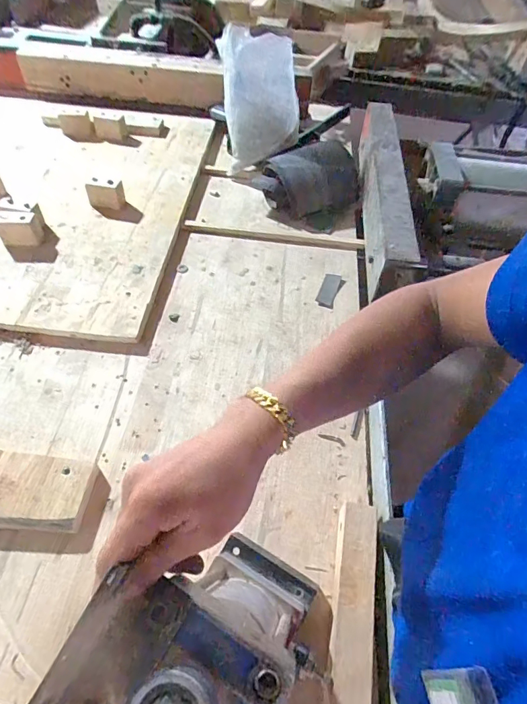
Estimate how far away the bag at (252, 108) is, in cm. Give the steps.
Edge pixels: (232, 23), (248, 168)
True size ≈ 29.7 cm
Size in pixels = √((248 − 232)² + (168 − 23)²) = 146 px
Focal length ≈ 420 px
Depth = focal length × true size / size in pixels = 420 × 29.7 / 146 = 85.4 cm
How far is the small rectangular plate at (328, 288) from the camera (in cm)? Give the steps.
Edge pixels: (337, 274), (321, 306)
True size ≈ 6.0 cm
Size in pixels = √((337 − 321)² + (306 − 274)²) = 36 px
Depth = focal length × true size / size in pixels = 420 × 6.0 / 36 = 70.0 cm
